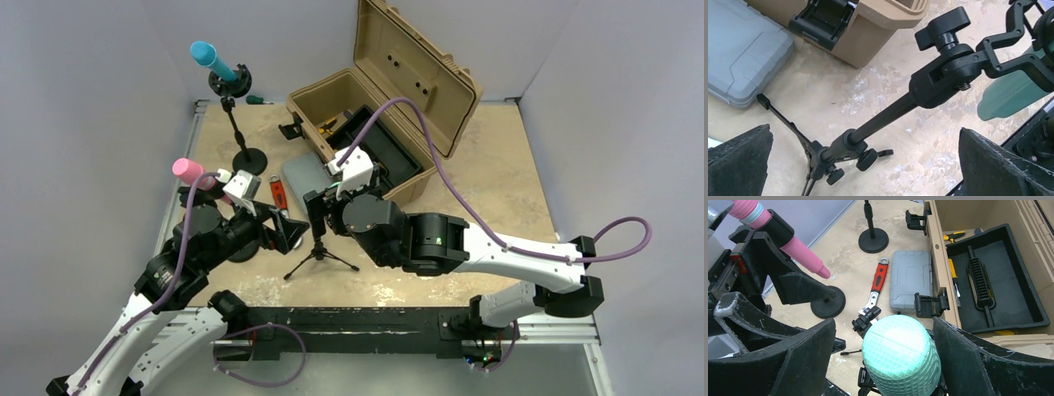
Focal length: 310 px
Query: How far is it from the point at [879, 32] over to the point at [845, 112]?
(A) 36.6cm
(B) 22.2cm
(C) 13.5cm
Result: C
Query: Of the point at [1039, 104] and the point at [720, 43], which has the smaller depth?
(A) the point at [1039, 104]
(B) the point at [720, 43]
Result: B
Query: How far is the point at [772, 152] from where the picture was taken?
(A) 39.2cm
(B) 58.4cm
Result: A
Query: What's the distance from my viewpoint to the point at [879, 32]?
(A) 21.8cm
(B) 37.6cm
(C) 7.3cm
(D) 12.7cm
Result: B
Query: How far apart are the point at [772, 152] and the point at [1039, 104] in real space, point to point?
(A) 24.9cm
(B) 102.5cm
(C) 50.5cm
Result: C
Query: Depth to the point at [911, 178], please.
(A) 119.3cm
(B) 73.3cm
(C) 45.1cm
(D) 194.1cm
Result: C
